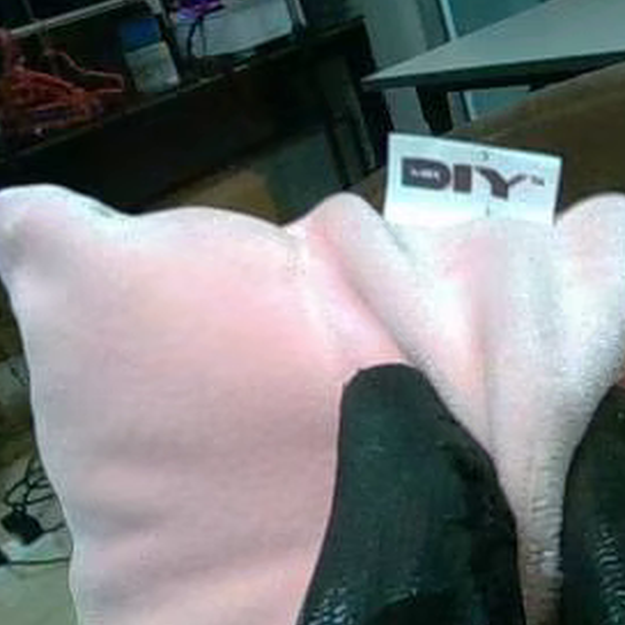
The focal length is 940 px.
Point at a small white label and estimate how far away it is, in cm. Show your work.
Position in the image: (472, 182)
Edges: (387, 178), (559, 178)
Size in pixels = 559 - 387 = 172 px
Physical size ≈ 2.6 cm
Depth = focal length * physical size / size in pixels = 940 * 2.6 / 172 = 14.2 cm
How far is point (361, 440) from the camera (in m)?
0.08
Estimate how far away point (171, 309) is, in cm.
12.6
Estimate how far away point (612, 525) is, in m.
0.07
